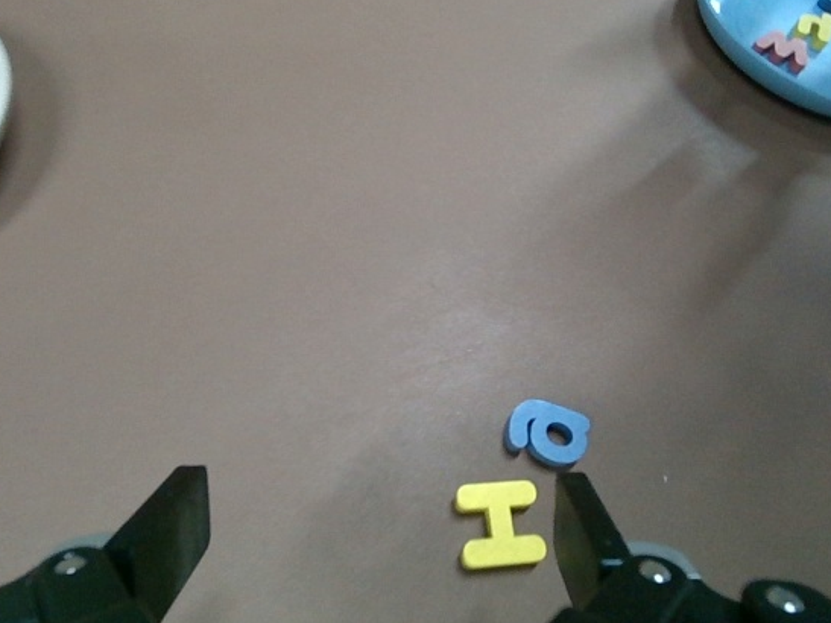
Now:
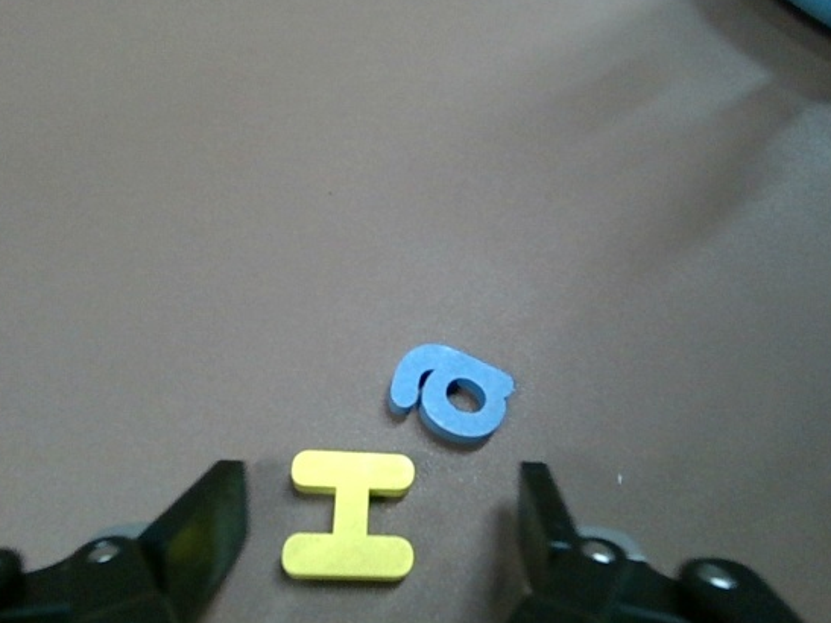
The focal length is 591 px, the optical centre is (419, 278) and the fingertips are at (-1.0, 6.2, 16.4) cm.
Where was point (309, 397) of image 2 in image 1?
[452, 444]
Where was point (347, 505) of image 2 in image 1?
[498, 518]
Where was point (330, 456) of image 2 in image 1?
[481, 486]
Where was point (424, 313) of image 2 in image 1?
[518, 375]
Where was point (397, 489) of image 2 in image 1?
[527, 504]
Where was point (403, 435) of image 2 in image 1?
[519, 465]
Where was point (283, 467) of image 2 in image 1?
[443, 495]
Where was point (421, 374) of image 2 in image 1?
[527, 422]
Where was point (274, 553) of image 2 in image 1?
[452, 555]
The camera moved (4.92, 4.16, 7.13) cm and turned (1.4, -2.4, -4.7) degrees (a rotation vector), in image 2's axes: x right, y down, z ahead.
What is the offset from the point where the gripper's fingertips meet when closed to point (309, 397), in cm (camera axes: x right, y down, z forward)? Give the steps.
In image 1: (452, 444)
Lens distortion: small
Without the rotation = (452, 444) rotated by (-1.4, 2.4, 4.7) degrees = (463, 463)
Disparity in x = 463 − 309 = 154 px
Pixels from centre = 463 − 419 = 44 px
Depth = (focal length × move right − pixels from centre × move ahead) / disparity = (591 × 4.92 − 44 × 7.13) / 154 = (2907.72 − 313.72) / 154 = 2594 / 154 = 16.8 cm
Right of the camera = (x − centre x) × depth / focal length = (309 − 419) × 16.8 / 591 = -3.1 cm
Down from the camera = (y − centre y) × depth / focal length = (397 − 278) × 16.8 / 591 = 3.4 cm
Offset = (right, down, depth) − fingertips = (-3.1, 3.4, 16.8) − (-1.0, 6.2, 16.4) = (-2.1, -2.8, 0.4) cm
If I closed now, would that point be between the fingertips? no
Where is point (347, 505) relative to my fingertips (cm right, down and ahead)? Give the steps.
In image 1: (498, 518)
Lens distortion: small
Without the rotation = (498, 518) rotated by (-1.4, 2.4, 4.7) degrees = (503, 543)
Disparity in x = 503 − 347 = 156 px
Pixels from centre = 503 − 419 = 84 px
Depth = (focal length × move right − pixels from centre × move ahead) / disparity = (591 × 4.92 − 84 × 7.13) / 156 = (2907.72 − 598.92) / 156 = 2308.8 / 156 = 14.8 cm
Right of the camera = (x − centre x) × depth / focal length = (347 − 419) × 14.8 / 591 = -1.8 cm
Down from the camera = (y − centre y) × depth / focal length = (505 − 278) × 14.8 / 591 = 5.7 cm
Offset = (right, down, depth) − fingertips = (-1.8, 5.7, 14.8) − (-1.0, 6.2, 16.4) = (-0.8, -0.5, -1.6) cm
If I closed now, would that point be between the fingertips? yes
